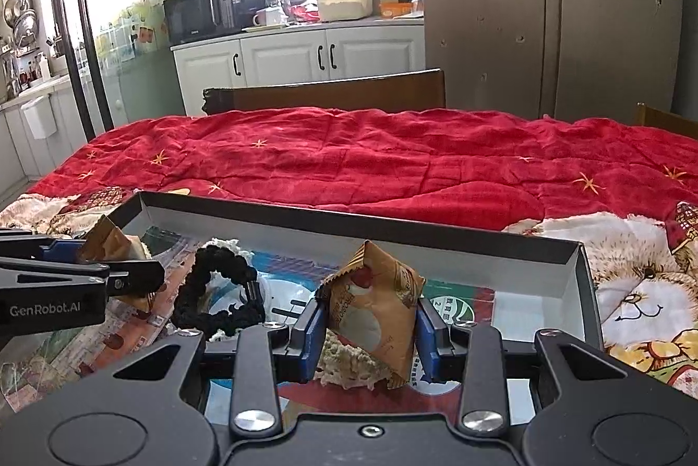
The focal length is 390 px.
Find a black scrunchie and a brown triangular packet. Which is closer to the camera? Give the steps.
Black scrunchie: at (212, 257), depth ~ 20.9 cm
Brown triangular packet: at (374, 295), depth ~ 12.5 cm
Compare the depths: 12.5 < 20.9
Answer: brown triangular packet
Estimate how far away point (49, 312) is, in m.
0.11
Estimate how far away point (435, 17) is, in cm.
112.4
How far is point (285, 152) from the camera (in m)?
0.39
